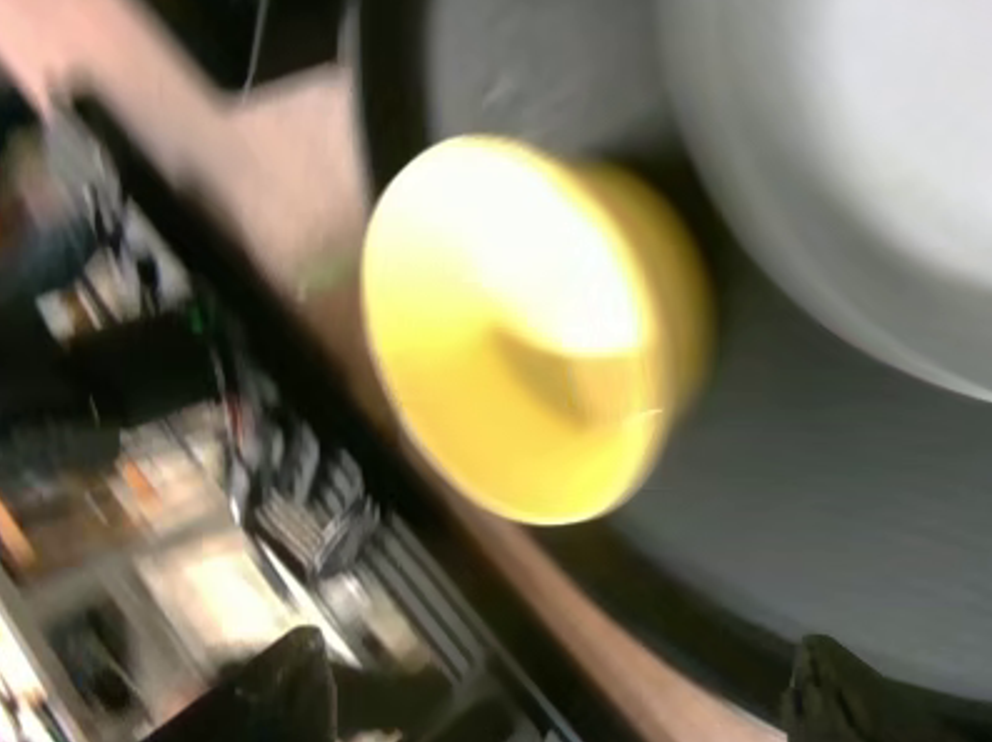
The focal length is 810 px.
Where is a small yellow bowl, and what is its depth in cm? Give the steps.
Location: (538, 301)
Endpoints: (362, 289), (697, 381)
Size in pixels = sqrt((697 - 362)^2 + (381 - 289)^2) = 347 px
Actual size ≈ 12.0 cm
Depth = focal length * actual size / size in pixels = 810 * 12.0 / 347 = 28.0 cm
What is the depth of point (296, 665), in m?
0.084
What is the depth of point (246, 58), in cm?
34.8
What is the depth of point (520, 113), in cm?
27.7
